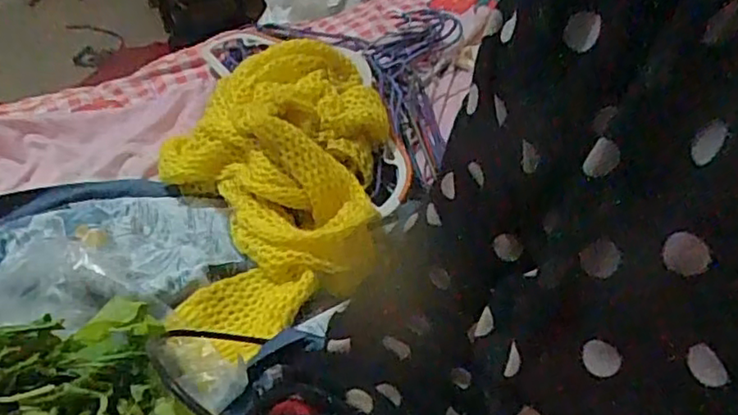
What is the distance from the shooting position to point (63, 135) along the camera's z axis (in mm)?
740

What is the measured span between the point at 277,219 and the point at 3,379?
24.0 cm

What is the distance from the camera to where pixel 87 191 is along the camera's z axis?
651 millimetres

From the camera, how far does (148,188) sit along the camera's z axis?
645mm

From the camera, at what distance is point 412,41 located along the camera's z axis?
0.801 meters

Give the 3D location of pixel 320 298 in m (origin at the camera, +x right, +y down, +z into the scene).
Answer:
(-0.040, 0.075, 0.523)

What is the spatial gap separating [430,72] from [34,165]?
1.570 ft

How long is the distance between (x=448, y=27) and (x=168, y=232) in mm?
445

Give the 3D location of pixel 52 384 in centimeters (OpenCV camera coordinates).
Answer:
(-20.9, 11.7, 41.5)

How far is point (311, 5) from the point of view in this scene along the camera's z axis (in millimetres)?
1768

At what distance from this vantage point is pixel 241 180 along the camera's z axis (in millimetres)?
593

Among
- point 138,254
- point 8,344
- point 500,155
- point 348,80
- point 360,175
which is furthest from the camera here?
point 348,80

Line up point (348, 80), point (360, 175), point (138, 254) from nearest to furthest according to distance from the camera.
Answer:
point (138, 254) < point (360, 175) < point (348, 80)

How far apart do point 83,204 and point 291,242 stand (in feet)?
0.822

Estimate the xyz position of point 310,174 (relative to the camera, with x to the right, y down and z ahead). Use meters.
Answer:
(-0.054, -0.030, 0.578)

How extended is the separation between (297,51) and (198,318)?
1.038 ft

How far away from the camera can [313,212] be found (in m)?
0.586

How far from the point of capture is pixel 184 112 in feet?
2.547

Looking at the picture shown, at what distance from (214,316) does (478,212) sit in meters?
0.301

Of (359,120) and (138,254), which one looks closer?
(138,254)

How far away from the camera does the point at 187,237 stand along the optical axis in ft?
1.916

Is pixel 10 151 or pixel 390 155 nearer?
pixel 390 155

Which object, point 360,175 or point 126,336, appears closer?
point 126,336
